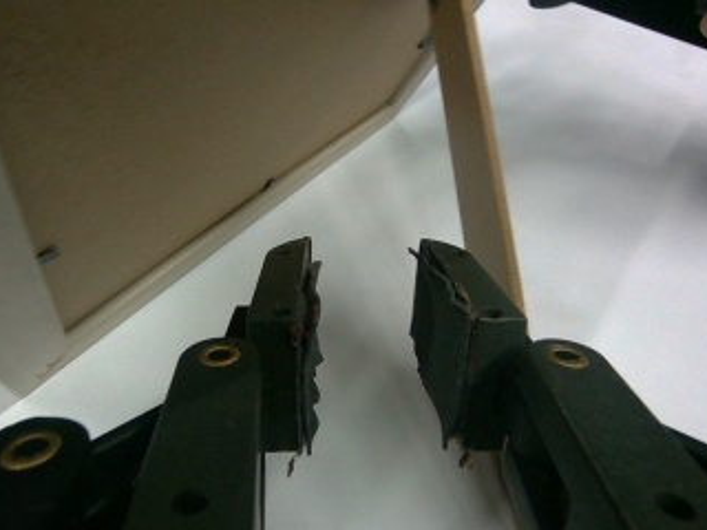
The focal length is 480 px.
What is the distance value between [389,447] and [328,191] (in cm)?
13.6

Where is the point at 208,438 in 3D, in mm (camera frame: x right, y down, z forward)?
(-17, 21, 56)

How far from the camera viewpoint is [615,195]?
0.954 ft

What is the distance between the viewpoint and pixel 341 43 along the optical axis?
0.537 ft

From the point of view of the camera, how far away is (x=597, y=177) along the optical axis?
0.298 metres

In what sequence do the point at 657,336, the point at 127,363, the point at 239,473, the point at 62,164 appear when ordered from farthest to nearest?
the point at 657,336 → the point at 127,363 → the point at 62,164 → the point at 239,473

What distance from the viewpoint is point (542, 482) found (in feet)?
0.217

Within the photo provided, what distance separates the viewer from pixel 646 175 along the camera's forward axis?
0.308 m

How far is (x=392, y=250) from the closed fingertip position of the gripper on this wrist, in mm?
126

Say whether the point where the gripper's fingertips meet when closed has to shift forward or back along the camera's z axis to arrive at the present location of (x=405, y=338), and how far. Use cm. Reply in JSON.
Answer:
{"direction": "forward", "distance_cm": 9.5}

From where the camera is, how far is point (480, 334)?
76 mm

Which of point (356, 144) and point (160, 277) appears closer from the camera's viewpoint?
point (160, 277)

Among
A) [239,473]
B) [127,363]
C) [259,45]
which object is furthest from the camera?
[127,363]

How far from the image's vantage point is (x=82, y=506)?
0.053 meters

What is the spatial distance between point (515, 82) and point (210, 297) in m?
0.274

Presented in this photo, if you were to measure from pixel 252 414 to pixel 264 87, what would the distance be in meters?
0.112

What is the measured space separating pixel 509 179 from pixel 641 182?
8.6cm

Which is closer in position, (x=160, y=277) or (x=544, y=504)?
(x=544, y=504)

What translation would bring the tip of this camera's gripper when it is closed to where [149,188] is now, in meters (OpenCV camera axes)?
(-0.061, -0.030, 0.022)

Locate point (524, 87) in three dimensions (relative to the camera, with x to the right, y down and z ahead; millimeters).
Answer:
(122, -128, 352)

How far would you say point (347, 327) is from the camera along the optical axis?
8.20 inches

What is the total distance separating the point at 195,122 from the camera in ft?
0.420

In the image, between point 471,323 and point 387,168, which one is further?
point 387,168

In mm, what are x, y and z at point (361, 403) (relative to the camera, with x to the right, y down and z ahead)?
(3, 54, 188)

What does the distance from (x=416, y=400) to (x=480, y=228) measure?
79 millimetres

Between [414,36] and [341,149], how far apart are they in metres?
0.072

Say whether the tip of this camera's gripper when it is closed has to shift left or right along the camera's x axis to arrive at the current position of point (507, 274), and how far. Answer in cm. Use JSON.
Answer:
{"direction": "right", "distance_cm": 3.8}
